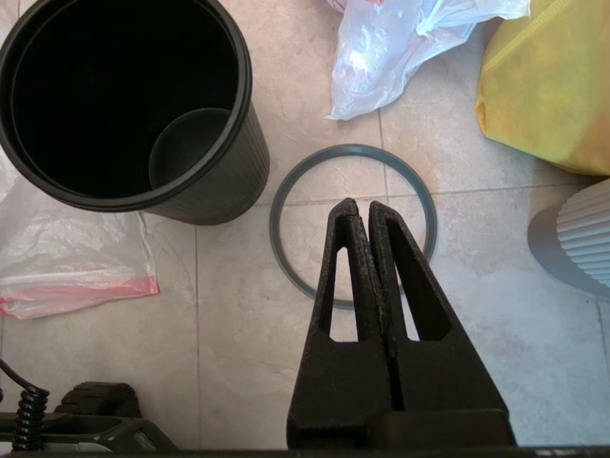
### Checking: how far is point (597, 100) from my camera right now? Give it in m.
0.44 m

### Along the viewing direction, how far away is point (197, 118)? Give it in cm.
67 cm

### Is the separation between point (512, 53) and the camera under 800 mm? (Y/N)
Y

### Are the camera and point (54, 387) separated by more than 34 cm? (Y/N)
Y

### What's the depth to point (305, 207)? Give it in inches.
25 in

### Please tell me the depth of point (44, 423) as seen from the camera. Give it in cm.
41 cm

